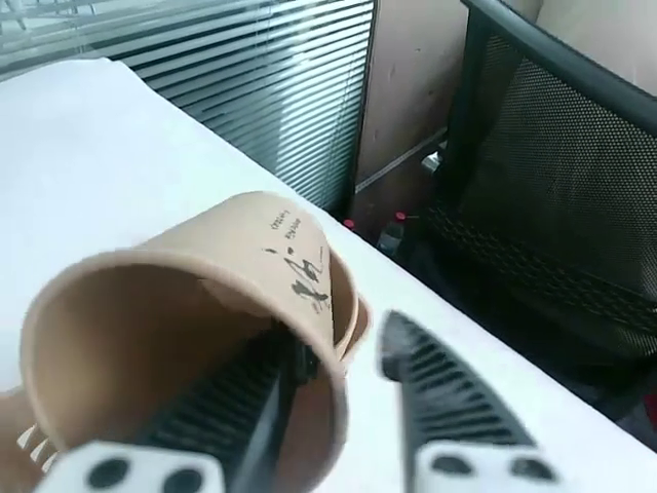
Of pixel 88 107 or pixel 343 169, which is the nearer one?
pixel 88 107

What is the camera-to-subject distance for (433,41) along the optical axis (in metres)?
1.066

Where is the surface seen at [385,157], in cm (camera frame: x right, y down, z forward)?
(12.8, -24.3, 126.2)

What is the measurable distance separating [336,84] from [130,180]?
0.706 m

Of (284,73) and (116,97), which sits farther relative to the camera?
(284,73)

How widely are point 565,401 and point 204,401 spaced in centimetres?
37.0

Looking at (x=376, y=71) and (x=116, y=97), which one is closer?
(x=116, y=97)

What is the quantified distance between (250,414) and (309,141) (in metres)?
1.072

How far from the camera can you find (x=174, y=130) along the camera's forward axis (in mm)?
513

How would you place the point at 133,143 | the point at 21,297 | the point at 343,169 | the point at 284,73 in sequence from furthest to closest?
the point at 343,169 → the point at 284,73 → the point at 133,143 → the point at 21,297

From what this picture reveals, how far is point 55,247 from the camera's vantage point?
15.29 inches

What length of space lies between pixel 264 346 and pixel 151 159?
0.417 m

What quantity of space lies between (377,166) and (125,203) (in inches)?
35.83

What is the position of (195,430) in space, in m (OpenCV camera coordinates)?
(-0.027, 0.035, 0.088)

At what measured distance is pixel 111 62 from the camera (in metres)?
0.576

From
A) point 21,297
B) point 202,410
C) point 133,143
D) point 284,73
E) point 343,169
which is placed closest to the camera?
point 202,410

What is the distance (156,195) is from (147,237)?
0.176ft

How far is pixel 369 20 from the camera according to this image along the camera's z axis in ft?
3.198

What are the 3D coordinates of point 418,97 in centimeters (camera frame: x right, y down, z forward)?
(20.1, -37.7, 116.6)

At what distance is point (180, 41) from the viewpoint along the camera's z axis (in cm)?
73.5

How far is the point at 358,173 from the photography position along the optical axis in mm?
1251

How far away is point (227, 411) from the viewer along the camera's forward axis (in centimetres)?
9.4

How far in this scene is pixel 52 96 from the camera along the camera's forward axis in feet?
1.686
